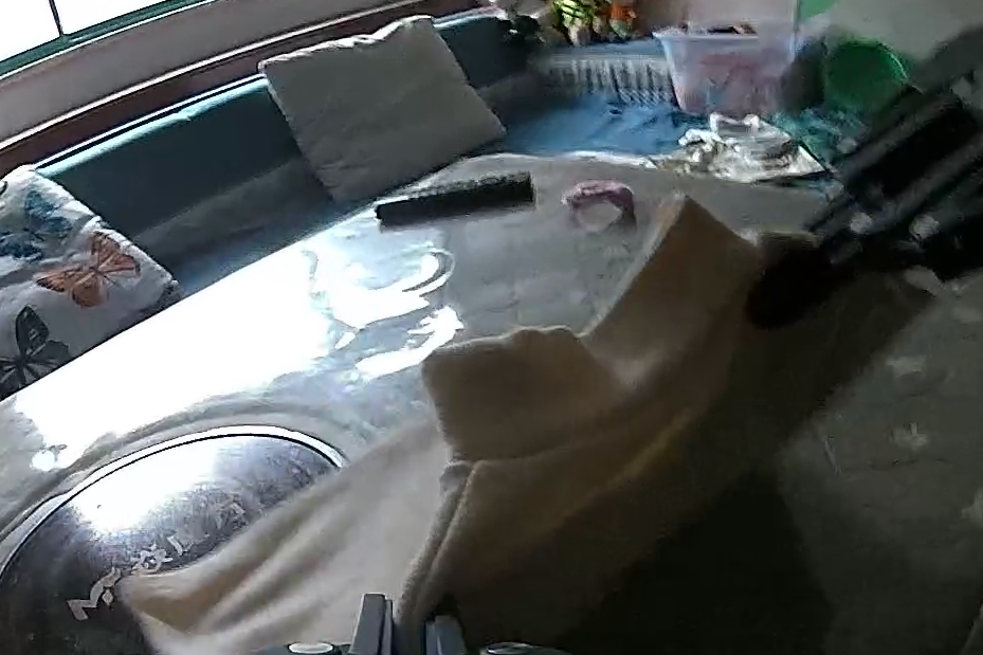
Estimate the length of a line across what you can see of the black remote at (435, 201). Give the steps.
Physical span ≈ 16.4 cm
Edges: (374, 212), (532, 186)
Span in the image = sqrt((532 - 374)^2 + (212 - 186)^2) = 160 px
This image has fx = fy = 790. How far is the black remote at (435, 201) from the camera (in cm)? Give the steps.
Depth = focal length * physical span / span in the image = 790 * 16.4 / 160 = 81.0 cm
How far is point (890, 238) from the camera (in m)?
0.190
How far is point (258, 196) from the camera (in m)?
2.097
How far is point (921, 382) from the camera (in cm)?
38.2
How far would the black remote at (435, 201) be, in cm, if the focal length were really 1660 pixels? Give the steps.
Depth = focal length * physical span / span in the image = 1660 * 16.4 / 160 = 170.1 cm
